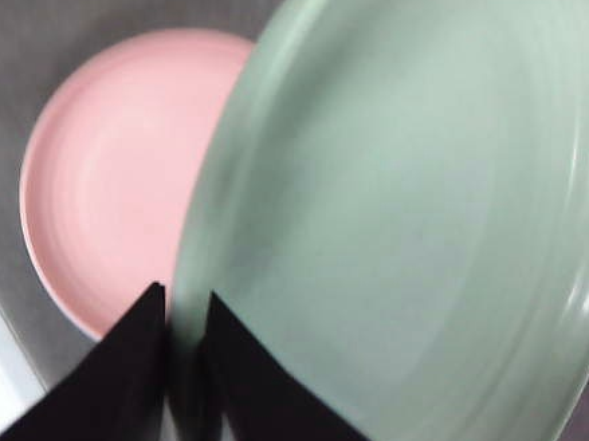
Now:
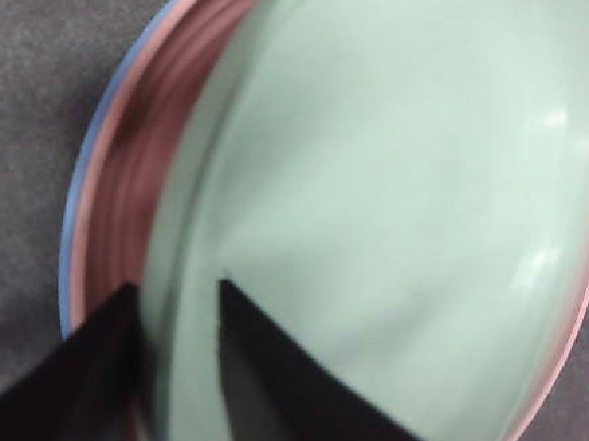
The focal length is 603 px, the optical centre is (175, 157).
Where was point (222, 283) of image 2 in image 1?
on the gripper
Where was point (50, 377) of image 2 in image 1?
on the gripper
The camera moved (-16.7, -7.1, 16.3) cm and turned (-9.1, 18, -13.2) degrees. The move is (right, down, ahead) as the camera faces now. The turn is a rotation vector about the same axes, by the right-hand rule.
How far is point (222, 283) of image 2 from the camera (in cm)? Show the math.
Same point in image 1: it moves with the camera, so can't triangulate
Estimated depth ≈ 11.9 cm
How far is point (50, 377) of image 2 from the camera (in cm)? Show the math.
Same point in image 1: it moves with the camera, so can't triangulate
Estimated depth ≈ 8.5 cm
